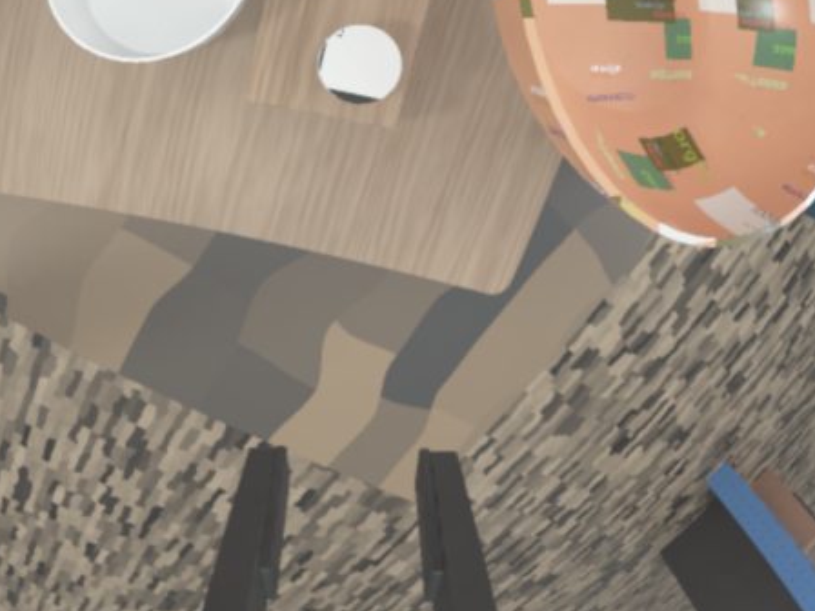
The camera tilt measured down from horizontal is 61°.
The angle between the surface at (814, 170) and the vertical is 5°.
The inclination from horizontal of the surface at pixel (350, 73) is 0°.
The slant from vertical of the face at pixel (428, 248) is 90°.
